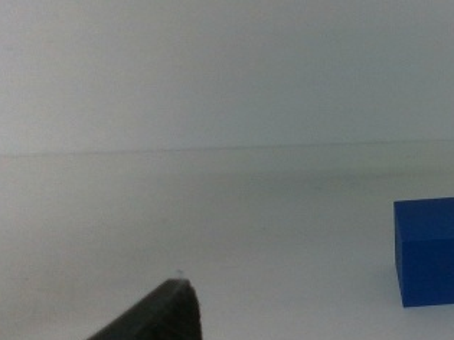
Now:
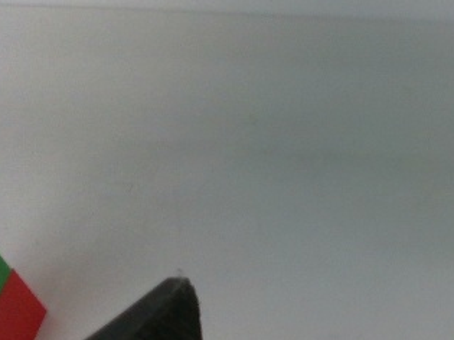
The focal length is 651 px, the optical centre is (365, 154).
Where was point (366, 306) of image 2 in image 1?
out of view
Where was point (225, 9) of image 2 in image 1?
[134, 139]
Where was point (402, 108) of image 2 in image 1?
[309, 194]
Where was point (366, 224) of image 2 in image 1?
[273, 282]
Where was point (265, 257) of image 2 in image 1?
hidden
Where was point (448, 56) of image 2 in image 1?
[352, 156]
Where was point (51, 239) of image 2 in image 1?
out of view
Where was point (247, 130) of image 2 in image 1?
[149, 222]
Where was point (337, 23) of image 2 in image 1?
[245, 141]
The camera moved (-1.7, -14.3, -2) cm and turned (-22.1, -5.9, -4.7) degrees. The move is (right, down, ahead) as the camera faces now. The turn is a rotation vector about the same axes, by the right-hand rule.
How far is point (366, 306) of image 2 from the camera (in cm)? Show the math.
Same point in image 1: out of view, so can't triangulate
Estimated depth: about 42.9 cm
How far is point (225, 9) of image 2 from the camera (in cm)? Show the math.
Same point in image 1: (134, 139)
Lens distortion: small
Without the rotation = (134, 139) rotated by (22.1, 5.9, 4.7) degrees = (203, -141)
Parallax in y = -141 - 9 = -150 px
Pixels from centre = -141 - 154 = -295 px
Depth = (focal length * move down - pixels from centre * move ahead) / parallax = (651 * (-14.3) - (-295) * (-2)) / (-150) = (-9309.3 - 590) / (-150) = -9899.3 / (-150) = 66.0 cm
